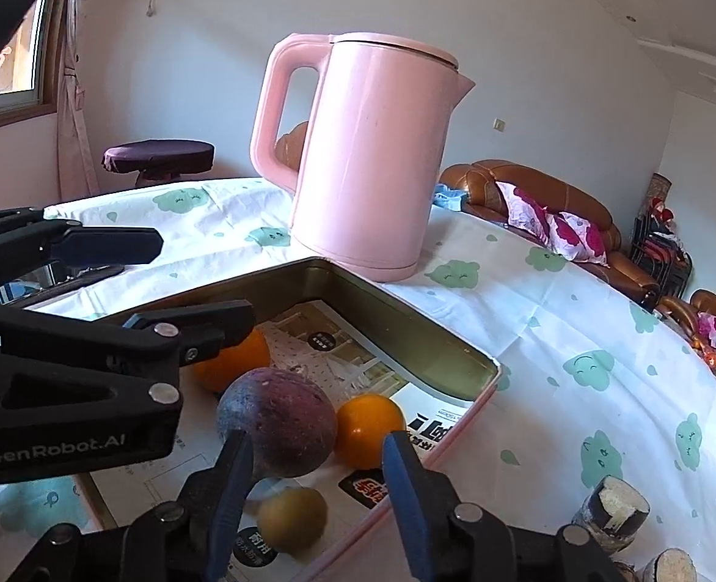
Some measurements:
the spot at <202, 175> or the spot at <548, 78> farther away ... The spot at <548, 78>.
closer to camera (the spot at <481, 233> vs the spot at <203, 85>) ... The spot at <481, 233>.
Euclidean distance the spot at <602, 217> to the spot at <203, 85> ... 336 centimetres.
